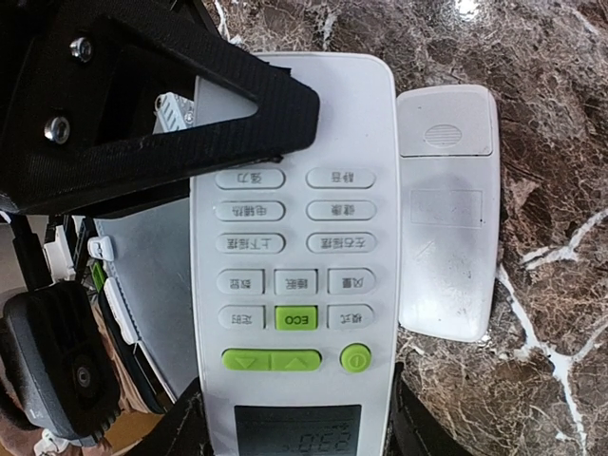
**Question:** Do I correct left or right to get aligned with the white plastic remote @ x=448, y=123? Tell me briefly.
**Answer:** Going by the photo, right.

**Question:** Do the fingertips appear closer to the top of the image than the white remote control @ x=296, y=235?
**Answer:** No.

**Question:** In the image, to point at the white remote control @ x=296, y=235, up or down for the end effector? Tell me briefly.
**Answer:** Looks like up.

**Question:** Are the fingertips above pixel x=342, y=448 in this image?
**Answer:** Yes.

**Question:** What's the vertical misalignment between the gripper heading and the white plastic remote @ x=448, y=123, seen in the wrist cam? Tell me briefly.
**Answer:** Target offset 7 cm up.

